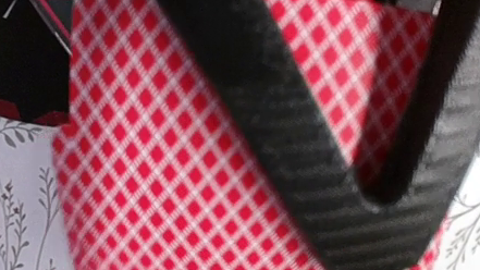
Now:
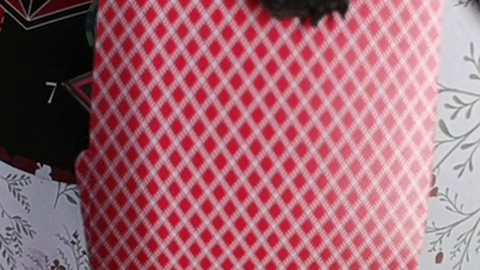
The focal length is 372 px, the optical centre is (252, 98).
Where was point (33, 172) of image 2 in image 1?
out of view
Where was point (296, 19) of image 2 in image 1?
moved
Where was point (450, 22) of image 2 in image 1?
out of view
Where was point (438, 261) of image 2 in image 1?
hidden
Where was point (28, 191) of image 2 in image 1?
out of view
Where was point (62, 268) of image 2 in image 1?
out of view
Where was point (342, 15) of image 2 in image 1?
moved
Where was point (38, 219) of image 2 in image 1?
out of view
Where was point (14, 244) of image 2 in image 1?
out of view
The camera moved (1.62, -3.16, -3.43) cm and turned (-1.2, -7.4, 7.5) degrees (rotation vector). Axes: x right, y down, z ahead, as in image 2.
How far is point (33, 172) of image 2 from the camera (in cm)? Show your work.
Same point in image 1: out of view, so can't triangulate
Depth: about 21.4 cm
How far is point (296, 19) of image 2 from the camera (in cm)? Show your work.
Same point in image 1: it moved, so can't triangulate
Depth: about 5.8 cm
